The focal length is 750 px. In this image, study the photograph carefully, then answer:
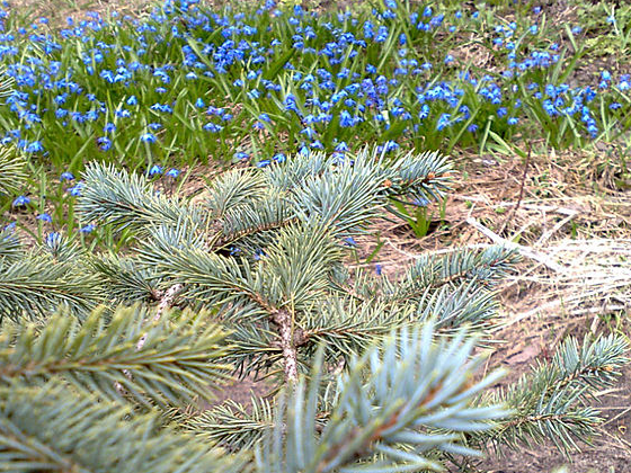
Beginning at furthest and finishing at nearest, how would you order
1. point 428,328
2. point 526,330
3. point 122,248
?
point 122,248 → point 526,330 → point 428,328

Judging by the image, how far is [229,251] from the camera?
1093 mm

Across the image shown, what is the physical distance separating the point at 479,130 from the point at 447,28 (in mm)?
1135

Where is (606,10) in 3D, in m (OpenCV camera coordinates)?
(1.58, -1.22, 4.24)

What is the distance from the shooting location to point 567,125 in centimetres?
348

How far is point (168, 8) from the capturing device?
179 inches

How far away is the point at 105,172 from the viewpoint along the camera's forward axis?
3.74 ft

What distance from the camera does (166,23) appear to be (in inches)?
172

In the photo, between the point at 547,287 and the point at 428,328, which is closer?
the point at 428,328

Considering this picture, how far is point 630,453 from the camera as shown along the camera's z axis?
213cm

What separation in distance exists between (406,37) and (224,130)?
1.19 m

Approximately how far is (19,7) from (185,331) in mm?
5592

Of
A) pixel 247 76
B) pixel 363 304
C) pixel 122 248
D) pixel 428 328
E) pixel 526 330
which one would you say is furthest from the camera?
pixel 247 76

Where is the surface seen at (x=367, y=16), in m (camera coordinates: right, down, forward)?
(0.30, -1.25, 4.41)

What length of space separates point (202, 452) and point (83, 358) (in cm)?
11

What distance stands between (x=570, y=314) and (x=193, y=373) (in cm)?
228

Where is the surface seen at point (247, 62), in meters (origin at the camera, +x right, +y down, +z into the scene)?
(-0.36, -0.90, 3.99)

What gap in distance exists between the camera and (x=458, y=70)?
413 cm

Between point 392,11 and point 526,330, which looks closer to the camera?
point 526,330

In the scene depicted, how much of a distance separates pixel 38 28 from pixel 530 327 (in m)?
3.64

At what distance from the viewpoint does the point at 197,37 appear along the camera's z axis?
4333mm

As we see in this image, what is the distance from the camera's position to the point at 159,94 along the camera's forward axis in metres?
3.91

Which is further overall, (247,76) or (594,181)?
(247,76)
